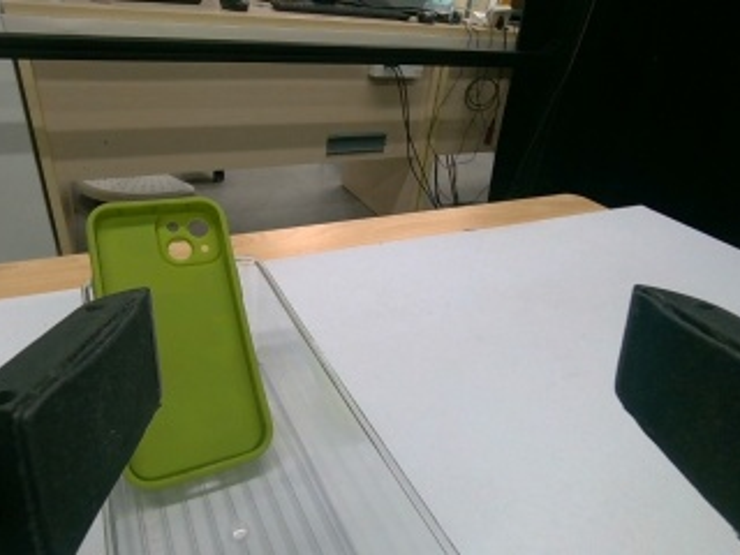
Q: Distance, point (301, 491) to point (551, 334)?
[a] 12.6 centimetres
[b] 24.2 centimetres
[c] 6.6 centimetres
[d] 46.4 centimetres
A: [b] 24.2 centimetres
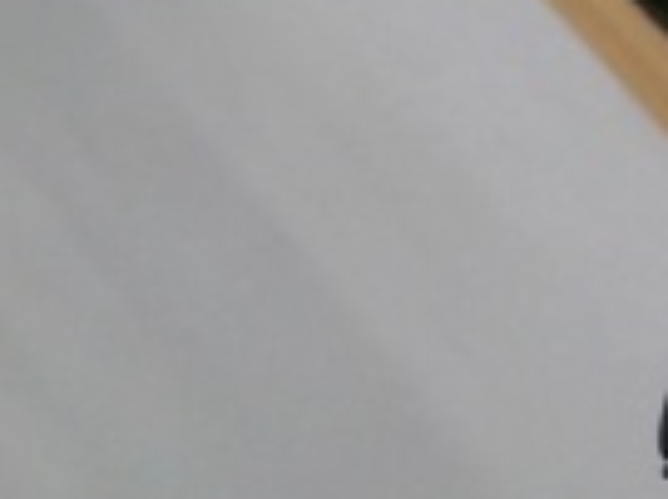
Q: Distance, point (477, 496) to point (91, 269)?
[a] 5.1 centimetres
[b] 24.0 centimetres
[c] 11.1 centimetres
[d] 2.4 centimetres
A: [c] 11.1 centimetres
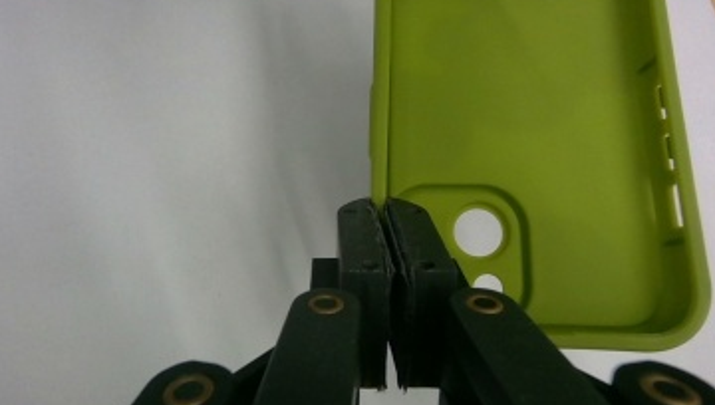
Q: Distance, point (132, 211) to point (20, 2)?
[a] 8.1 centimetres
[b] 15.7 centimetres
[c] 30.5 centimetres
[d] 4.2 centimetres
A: [a] 8.1 centimetres
